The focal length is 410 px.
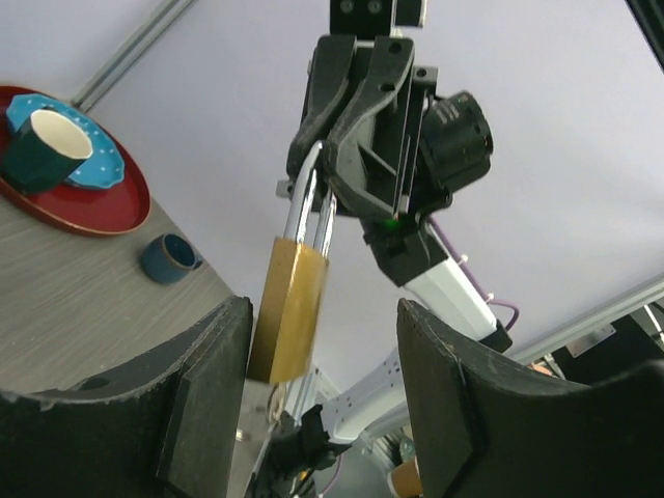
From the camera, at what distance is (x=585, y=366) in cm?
96.4

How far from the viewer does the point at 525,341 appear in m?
0.929

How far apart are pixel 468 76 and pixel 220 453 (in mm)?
807

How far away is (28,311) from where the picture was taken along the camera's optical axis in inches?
19.94

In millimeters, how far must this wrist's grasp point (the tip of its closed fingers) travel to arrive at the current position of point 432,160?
211

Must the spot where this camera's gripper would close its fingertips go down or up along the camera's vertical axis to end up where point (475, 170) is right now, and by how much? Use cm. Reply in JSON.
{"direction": "up", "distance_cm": 8.4}

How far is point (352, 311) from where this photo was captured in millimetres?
956

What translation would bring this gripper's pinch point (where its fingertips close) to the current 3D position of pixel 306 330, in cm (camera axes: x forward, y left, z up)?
(0.0, 0.6, -1.1)

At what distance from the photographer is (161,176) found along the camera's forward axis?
0.900 m

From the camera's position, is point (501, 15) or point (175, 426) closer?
point (175, 426)

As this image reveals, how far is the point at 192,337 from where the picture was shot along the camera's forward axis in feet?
0.324

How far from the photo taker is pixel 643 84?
0.725 m

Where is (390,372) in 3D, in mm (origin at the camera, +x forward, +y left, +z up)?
(617, -87, -185)

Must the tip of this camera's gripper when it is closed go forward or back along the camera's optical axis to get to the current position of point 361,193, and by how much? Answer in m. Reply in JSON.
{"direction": "forward", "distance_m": 0.050}

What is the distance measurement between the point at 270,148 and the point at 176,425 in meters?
0.822

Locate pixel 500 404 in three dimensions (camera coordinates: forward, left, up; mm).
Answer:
(61, -25, -23)

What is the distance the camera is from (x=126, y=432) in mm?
55

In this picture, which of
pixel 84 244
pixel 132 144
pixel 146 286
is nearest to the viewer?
pixel 84 244

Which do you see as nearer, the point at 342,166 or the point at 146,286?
the point at 342,166

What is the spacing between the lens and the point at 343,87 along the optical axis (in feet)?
0.719

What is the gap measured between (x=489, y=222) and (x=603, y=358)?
0.450 m

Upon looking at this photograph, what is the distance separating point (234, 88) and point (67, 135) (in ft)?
1.133

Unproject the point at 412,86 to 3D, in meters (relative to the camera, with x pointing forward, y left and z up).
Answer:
(0.244, -0.048, 0.099)

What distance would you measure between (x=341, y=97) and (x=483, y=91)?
2.136ft

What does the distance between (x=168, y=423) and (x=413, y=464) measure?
1.055 metres

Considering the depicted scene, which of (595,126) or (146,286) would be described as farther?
(595,126)

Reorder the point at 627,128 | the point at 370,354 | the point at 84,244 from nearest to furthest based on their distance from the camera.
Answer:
1. the point at 84,244
2. the point at 627,128
3. the point at 370,354
